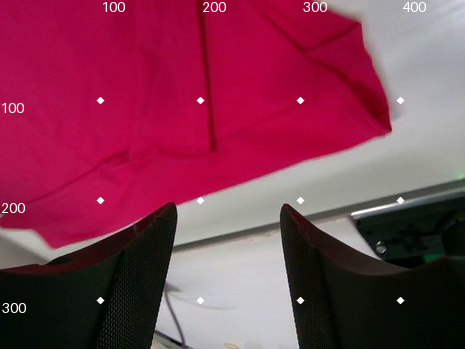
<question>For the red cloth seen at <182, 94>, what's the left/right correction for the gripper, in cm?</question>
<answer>4.2 centimetres left</answer>
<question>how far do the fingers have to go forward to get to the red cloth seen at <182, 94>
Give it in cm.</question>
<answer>11.7 centimetres</answer>
